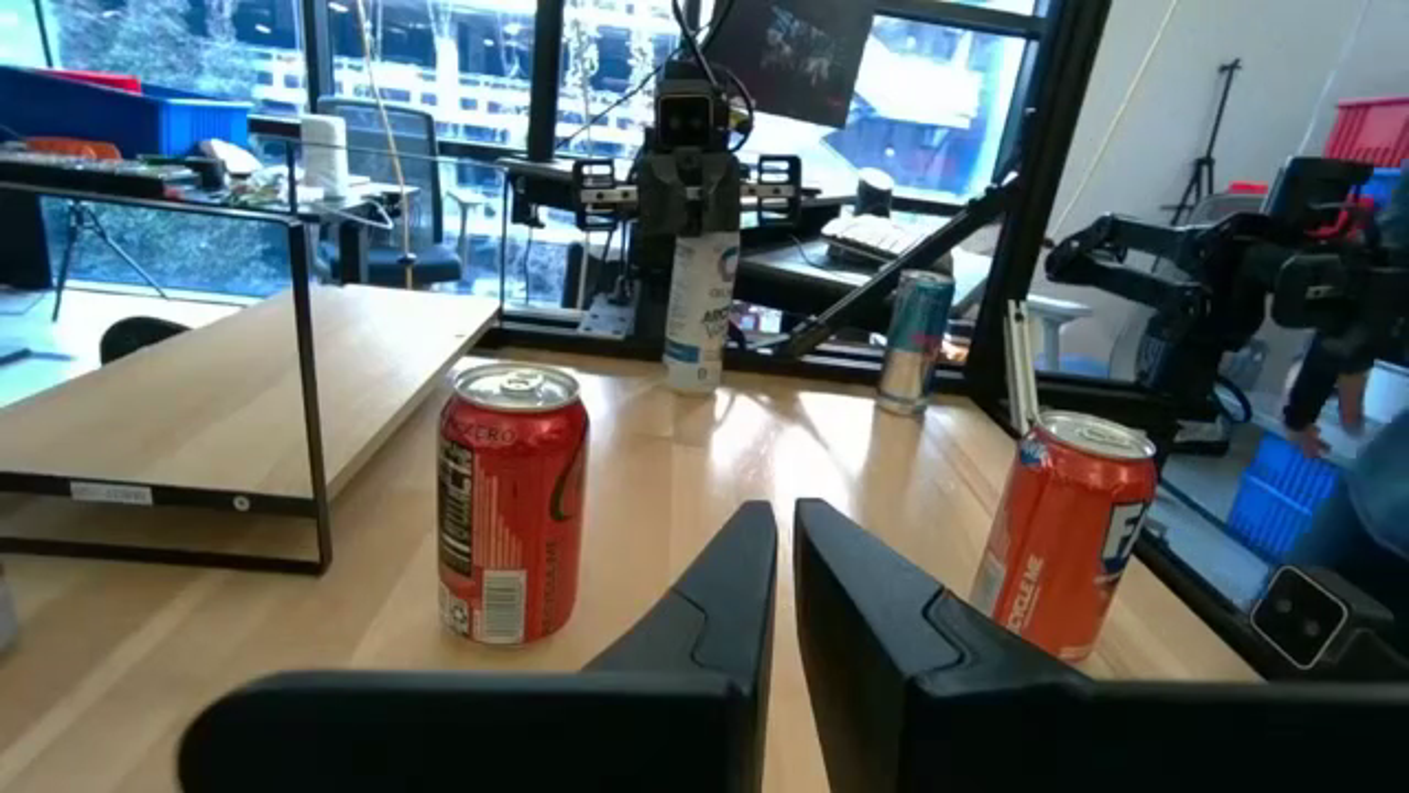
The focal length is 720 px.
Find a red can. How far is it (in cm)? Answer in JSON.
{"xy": [511, 459], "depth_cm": 28.6}
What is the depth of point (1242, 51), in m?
3.12
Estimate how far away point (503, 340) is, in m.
0.74
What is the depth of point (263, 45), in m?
3.12
